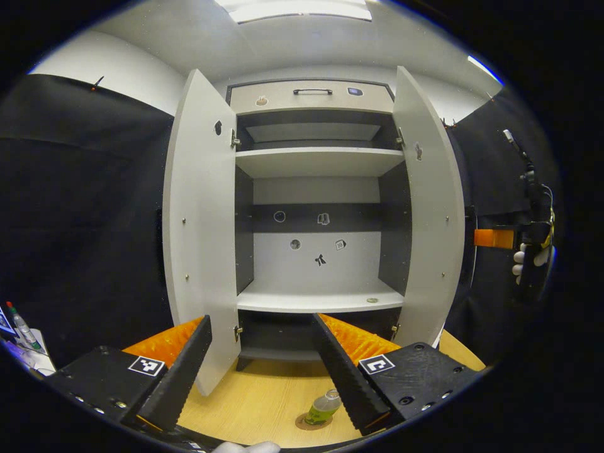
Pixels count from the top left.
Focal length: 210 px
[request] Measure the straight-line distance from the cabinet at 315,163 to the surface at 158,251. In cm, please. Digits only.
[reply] 90
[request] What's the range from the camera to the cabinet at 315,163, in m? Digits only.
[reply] 0.57
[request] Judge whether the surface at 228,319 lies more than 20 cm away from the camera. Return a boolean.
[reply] True
